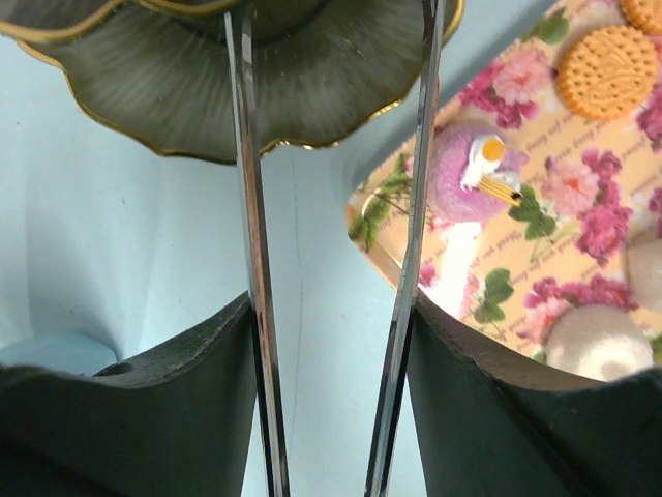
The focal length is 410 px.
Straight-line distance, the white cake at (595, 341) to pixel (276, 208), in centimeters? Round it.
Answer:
20 centimeters
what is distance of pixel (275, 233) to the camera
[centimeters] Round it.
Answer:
25 centimeters
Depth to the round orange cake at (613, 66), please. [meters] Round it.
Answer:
0.21 meters
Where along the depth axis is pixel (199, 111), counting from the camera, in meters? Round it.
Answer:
0.22 meters
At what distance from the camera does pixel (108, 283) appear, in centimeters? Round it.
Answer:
26 centimeters
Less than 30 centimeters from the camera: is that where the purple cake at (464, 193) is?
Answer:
yes
